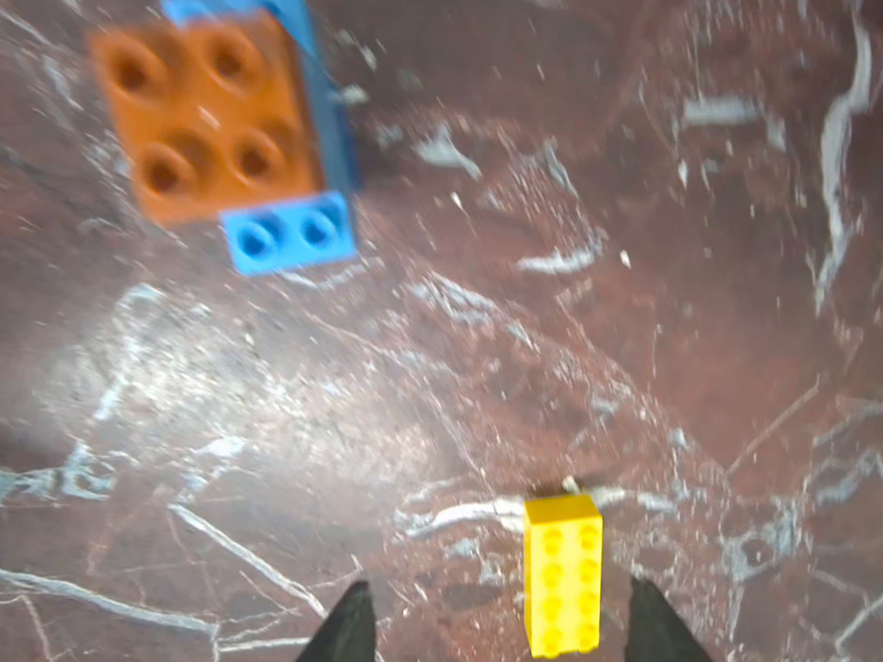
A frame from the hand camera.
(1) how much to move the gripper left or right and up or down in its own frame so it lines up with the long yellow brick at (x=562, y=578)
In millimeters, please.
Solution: 27 millimeters to the right and 108 millimeters down.
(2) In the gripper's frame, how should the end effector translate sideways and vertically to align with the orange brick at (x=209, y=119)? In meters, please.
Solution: 0.055 meters to the left and 0.077 meters up.
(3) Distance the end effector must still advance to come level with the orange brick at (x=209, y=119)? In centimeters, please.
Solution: About 3.6 centimeters.
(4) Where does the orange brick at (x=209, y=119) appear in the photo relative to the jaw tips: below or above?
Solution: Above.
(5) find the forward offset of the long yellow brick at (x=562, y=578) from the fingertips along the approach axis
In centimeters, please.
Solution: About 9.0 centimeters.
